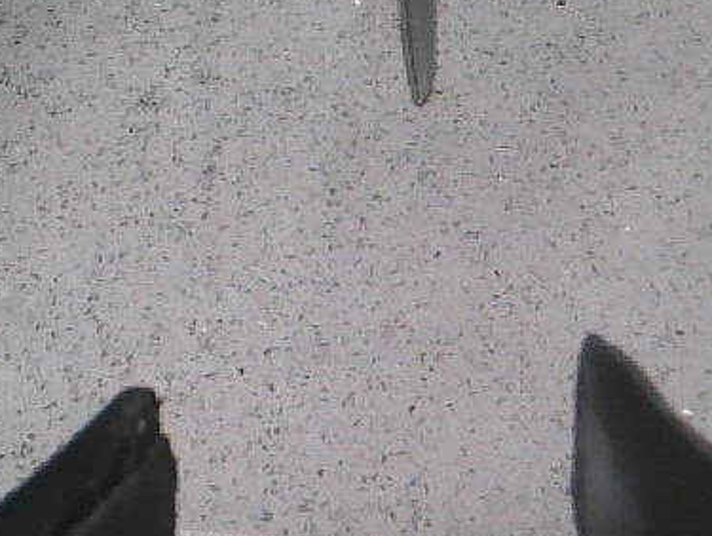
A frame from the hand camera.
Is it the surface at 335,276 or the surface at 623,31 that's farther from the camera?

the surface at 623,31

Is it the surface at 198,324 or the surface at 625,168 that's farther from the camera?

the surface at 625,168

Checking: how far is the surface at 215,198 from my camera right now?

30.6 centimeters

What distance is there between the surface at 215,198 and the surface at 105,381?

6.9 centimeters

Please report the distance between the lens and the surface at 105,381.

27.3 centimeters

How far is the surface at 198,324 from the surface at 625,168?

16.0 centimeters

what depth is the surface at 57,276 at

28.6 centimeters

